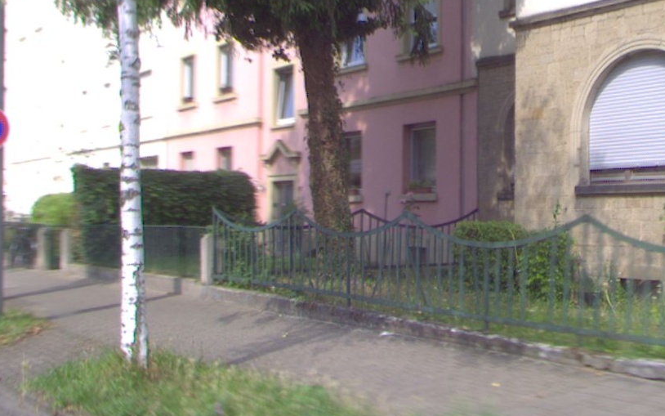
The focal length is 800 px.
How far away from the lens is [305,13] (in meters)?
12.8

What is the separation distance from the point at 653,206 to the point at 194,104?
66.2ft

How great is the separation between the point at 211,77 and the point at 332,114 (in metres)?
14.9

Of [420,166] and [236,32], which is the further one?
[420,166]

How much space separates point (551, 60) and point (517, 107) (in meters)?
1.00

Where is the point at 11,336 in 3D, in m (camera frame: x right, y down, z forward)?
(-3.85, 1.50, 10.67)

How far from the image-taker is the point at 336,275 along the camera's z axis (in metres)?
13.3

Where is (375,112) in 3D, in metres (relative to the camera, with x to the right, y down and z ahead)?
(1.11, -2.27, 19.91)

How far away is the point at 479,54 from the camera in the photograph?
1684 centimetres

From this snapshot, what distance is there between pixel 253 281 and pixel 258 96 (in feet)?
41.9

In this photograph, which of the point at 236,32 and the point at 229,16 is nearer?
the point at 229,16

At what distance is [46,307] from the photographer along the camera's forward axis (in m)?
13.2

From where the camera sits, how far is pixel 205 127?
91.0 ft

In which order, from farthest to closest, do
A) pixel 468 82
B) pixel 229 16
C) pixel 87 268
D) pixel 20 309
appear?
pixel 87 268, pixel 468 82, pixel 20 309, pixel 229 16

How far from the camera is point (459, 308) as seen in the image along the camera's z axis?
33.9 feet

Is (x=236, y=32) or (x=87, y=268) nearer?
(x=236, y=32)

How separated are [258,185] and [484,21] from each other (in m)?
10.1

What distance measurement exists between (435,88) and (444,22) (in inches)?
57.0

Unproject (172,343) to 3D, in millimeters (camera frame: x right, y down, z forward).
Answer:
(-1729, 1453, 9418)

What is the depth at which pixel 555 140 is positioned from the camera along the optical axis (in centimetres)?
1248

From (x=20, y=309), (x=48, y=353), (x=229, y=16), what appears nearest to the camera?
(x=48, y=353)

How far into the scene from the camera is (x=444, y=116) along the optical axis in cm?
1777

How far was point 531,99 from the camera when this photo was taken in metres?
12.9
